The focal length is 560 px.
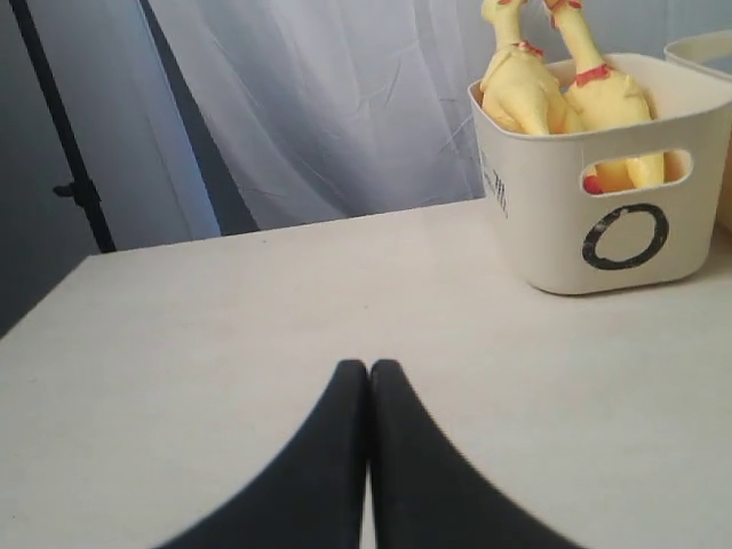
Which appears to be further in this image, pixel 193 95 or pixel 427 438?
pixel 193 95

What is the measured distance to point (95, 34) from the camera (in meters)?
0.978

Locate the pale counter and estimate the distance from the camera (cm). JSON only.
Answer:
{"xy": [229, 332], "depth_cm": 51.8}

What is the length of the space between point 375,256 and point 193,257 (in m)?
0.234

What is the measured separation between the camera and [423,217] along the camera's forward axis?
2.180ft

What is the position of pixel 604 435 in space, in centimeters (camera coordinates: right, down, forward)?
(14.5, 11.3, 34.5)

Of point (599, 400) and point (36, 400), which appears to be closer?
point (599, 400)

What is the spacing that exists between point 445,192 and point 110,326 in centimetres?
50.8

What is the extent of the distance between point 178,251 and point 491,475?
1.644ft

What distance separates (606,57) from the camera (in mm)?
599

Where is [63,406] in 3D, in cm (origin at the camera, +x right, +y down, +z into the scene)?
(-24.5, 12.8, 46.3)

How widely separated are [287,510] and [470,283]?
1.531ft

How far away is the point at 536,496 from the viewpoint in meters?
0.316

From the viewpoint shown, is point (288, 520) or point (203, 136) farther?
point (203, 136)

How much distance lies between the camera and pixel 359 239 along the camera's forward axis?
64.5 centimetres

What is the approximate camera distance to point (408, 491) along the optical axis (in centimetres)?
7.0

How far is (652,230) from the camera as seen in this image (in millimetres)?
433

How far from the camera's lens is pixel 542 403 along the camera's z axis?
14.80 inches
